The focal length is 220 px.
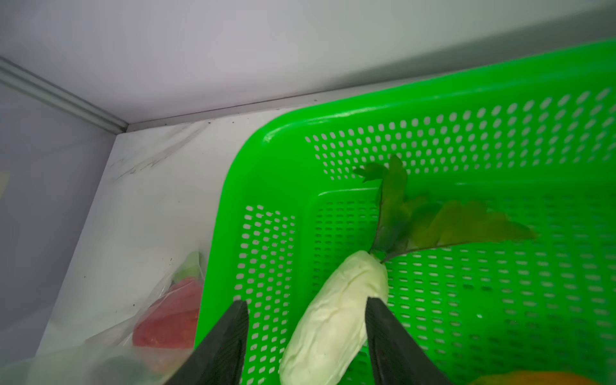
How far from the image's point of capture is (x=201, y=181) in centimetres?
34.2

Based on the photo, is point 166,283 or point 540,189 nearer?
point 540,189

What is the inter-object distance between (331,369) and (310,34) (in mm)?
287

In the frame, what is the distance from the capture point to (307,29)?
22.4 cm

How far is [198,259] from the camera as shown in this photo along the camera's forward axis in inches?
11.73

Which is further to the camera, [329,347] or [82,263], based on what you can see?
[82,263]

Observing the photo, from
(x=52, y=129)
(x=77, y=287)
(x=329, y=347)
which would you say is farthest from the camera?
(x=52, y=129)

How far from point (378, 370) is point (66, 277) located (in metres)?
0.618

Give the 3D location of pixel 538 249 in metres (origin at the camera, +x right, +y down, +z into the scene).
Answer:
(0.178, 0.045, 0.163)

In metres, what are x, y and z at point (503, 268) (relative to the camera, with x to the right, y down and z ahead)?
(0.156, 0.061, 0.169)

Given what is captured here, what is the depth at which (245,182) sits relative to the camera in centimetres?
18.3

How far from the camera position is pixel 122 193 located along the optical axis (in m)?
0.427

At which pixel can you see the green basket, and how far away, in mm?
(266, 160), 188 mm

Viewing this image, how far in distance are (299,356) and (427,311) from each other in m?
0.111

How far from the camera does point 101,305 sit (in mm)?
357

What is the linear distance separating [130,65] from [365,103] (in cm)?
37.4

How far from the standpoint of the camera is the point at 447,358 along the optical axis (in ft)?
0.548

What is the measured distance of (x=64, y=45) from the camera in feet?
1.025
